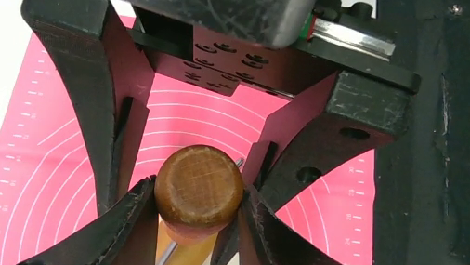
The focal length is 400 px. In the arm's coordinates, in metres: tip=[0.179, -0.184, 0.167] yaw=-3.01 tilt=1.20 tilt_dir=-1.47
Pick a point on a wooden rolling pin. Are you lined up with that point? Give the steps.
Wooden rolling pin: pixel (200, 180)
Spot straight below the gripper: (199, 190)
Error right in the picture ≈ -0.001 m
Error up in the picture ≈ -0.003 m
Picture right, in the arm's axes = (cos(yaw), sin(yaw)) = (cos(-3.01), sin(-3.01)) = (-0.991, -0.131)
Picture up, in the arm's axes = (-sin(yaw), cos(yaw)) = (0.131, -0.991)
Move = error right * picture right + error up * picture up = -0.001 * (-0.991, -0.131) + (-0.003) * (0.131, -0.991) = (0.001, 0.003) m
Target = tip + move = (0.179, -0.184) + (0.001, 0.003) = (0.180, -0.181) m
Distance to move = sqrt(0.001^2 + 0.003^2) = 0.003 m
Lined up (within 0.02 m)? 0.003 < 0.02, so yes
